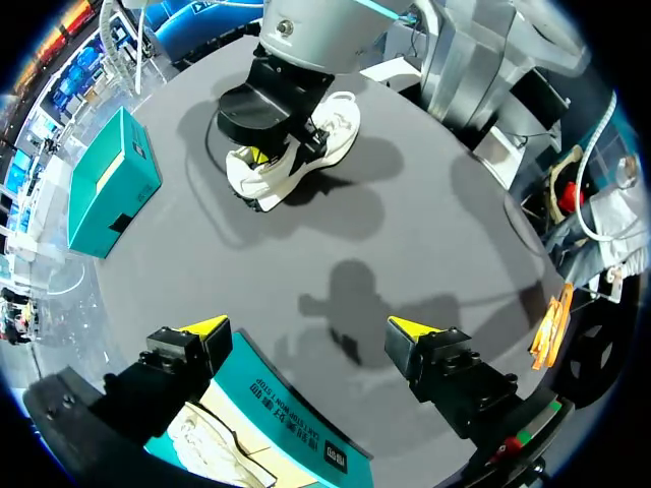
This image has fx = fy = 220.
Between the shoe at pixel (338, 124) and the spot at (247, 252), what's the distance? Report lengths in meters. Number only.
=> 0.281
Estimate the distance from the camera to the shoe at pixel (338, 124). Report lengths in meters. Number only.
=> 0.348
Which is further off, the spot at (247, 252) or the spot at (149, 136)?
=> spot at (149, 136)
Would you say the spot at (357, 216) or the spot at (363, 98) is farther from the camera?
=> spot at (363, 98)
